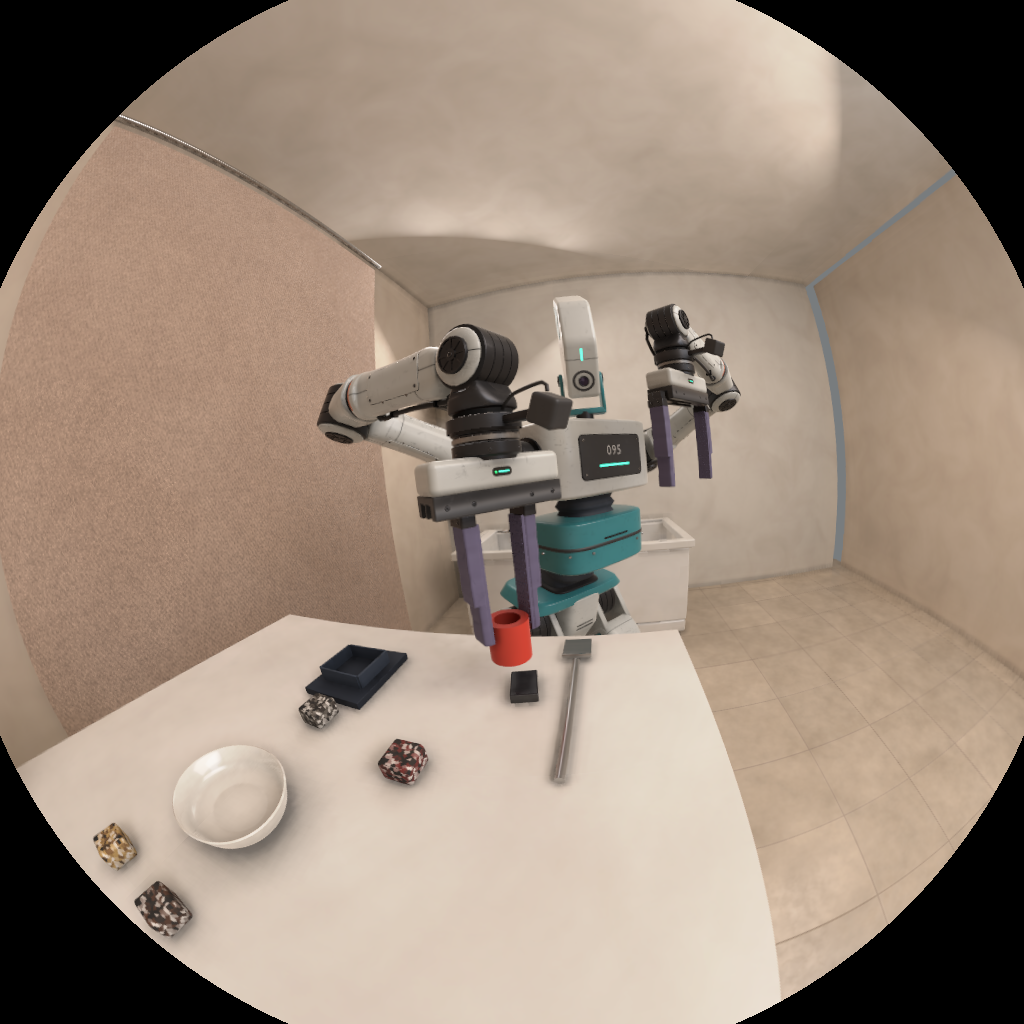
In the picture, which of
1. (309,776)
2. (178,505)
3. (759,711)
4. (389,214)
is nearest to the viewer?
(309,776)

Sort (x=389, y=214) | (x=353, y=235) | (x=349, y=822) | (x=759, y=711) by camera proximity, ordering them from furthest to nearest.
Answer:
1. (x=353, y=235)
2. (x=389, y=214)
3. (x=759, y=711)
4. (x=349, y=822)

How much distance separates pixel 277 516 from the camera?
932 mm

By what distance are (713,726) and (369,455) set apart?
1.576 meters

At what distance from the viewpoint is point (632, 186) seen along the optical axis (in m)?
1.125

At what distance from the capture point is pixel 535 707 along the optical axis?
304 mm

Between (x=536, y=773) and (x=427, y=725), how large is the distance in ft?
0.410

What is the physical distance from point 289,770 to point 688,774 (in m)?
0.345

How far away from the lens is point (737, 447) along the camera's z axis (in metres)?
2.171

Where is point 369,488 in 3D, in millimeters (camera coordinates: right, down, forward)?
(-658, -109, 1459)

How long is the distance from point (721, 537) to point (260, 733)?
9.285 feet

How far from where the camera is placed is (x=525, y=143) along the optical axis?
0.855 m

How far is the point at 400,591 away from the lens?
163.9 cm

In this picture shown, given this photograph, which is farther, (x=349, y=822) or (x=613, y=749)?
(x=613, y=749)

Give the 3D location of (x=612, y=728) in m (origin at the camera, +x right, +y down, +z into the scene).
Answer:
(0.092, 0.199, 0.255)

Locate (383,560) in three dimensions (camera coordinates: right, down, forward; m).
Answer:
(-0.616, 0.233, 1.524)

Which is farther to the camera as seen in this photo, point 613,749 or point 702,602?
point 702,602

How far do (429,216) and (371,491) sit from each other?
1.588m

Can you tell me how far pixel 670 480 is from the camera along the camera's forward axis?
0.450 metres

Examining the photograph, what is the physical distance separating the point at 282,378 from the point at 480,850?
4.341ft

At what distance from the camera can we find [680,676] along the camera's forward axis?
1.011 ft

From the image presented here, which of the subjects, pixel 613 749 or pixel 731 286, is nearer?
pixel 613 749

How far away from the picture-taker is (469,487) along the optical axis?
0.272m
